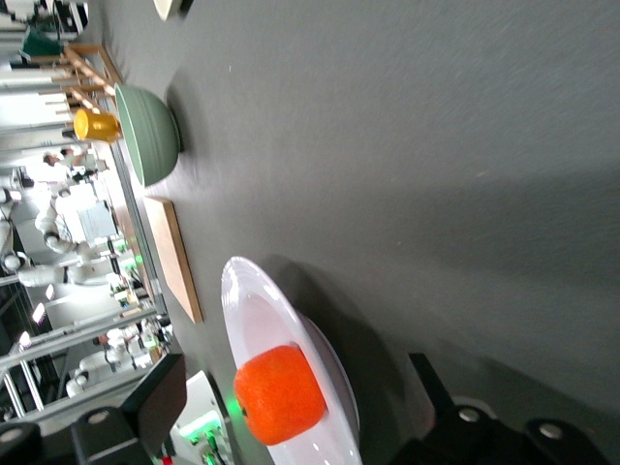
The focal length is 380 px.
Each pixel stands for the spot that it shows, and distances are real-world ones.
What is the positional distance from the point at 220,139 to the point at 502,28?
0.273 m

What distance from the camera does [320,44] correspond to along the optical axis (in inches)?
7.17

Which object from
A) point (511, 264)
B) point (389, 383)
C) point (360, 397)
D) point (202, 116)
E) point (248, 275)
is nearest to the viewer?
point (511, 264)

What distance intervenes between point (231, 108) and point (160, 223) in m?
0.489

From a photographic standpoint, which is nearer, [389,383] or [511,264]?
[511,264]

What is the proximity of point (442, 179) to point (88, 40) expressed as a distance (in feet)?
4.337

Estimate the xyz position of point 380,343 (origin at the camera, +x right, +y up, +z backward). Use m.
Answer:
(0.037, -0.059, -0.203)

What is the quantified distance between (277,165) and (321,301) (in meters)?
0.097

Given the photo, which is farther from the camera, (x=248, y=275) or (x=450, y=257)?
(x=248, y=275)

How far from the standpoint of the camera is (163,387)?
129 mm

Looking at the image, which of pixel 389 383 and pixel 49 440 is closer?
pixel 49 440

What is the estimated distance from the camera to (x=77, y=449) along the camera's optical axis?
0.310 feet

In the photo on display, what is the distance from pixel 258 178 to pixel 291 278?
0.081 metres

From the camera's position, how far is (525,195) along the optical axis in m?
0.115

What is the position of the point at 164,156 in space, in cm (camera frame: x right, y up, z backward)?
(-17.8, 9.3, -44.7)

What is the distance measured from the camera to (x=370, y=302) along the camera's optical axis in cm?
20.2

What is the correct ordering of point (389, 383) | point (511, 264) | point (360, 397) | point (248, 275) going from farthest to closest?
point (248, 275) → point (360, 397) → point (389, 383) → point (511, 264)

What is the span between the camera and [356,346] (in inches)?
8.88

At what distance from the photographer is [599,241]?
0.330ft

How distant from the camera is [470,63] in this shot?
119 millimetres

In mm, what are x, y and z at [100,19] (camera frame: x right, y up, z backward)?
(-466, 469, -813)

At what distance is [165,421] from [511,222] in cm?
13.5

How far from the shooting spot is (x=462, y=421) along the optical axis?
10.2 cm
